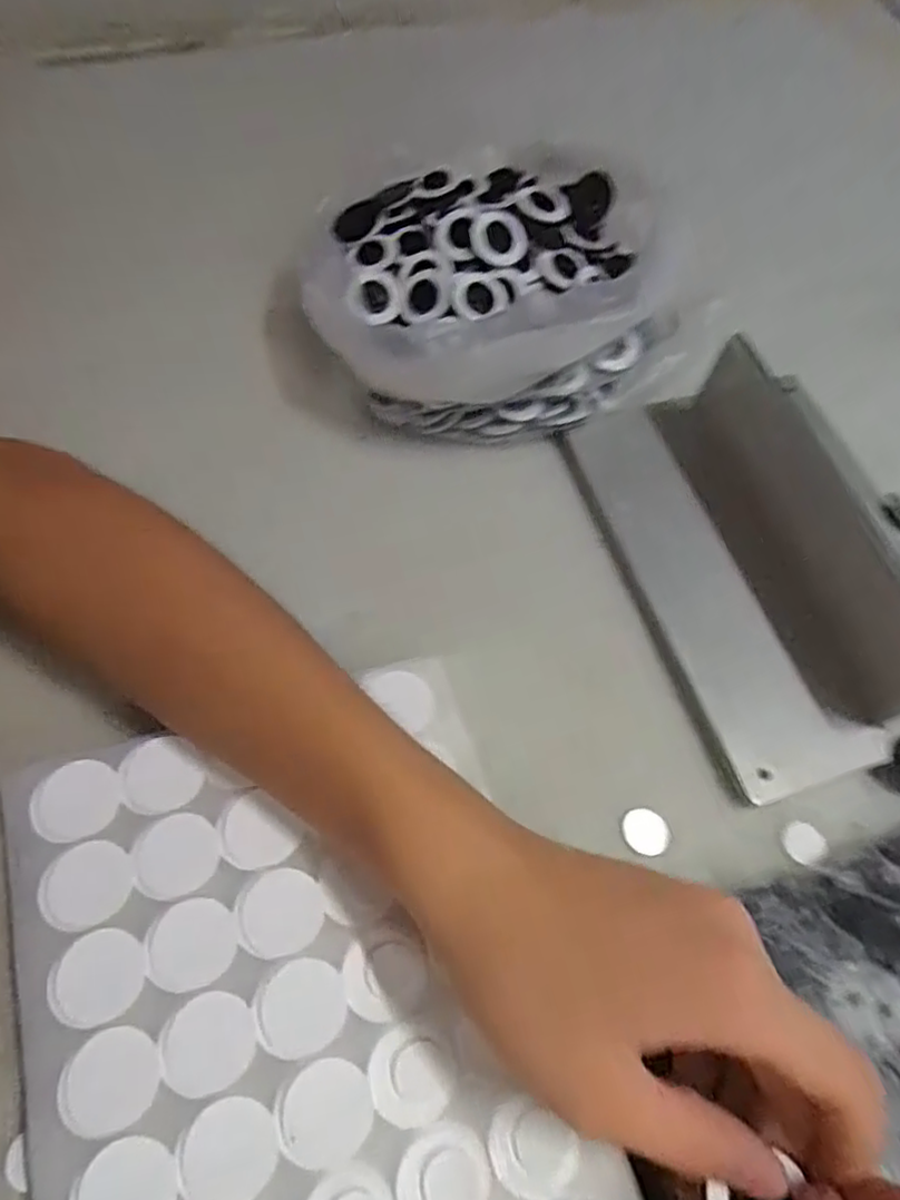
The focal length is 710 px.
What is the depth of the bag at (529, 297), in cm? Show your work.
Endpoints: (302, 302), (712, 302)
Physical size ≈ 20.7 cm
Size in pixels = 712 - 302 = 410 px
Distance from the camera = focal length · physical size / size in pixels = 710 · 20.7 / 410 = 35.8 cm
